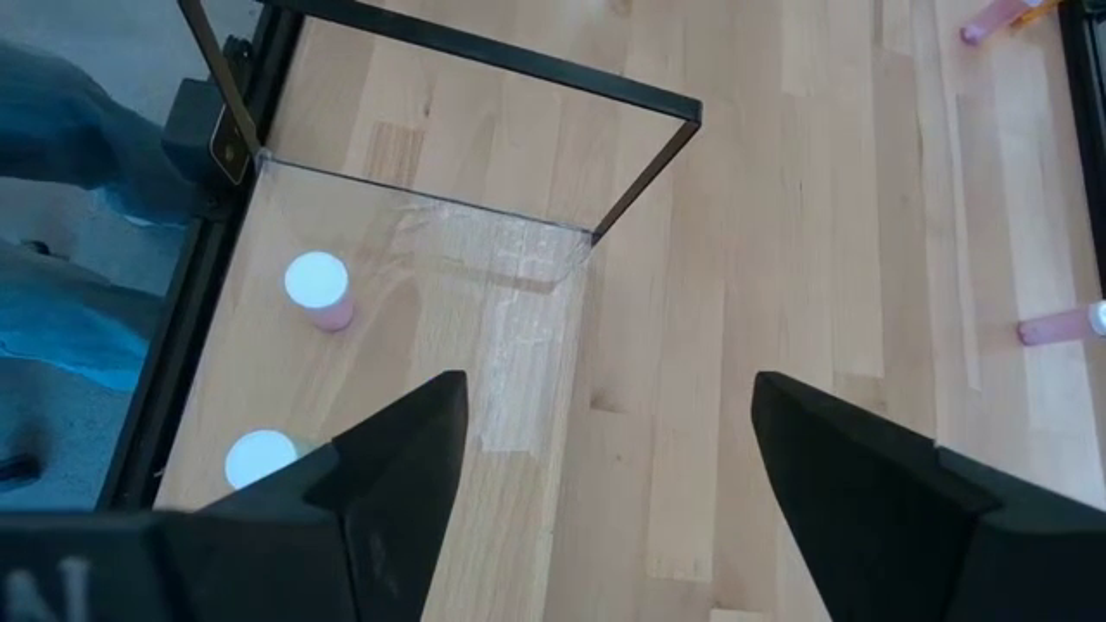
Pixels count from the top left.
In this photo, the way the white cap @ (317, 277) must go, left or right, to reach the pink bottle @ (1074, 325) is right.
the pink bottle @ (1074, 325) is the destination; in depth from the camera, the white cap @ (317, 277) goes farther
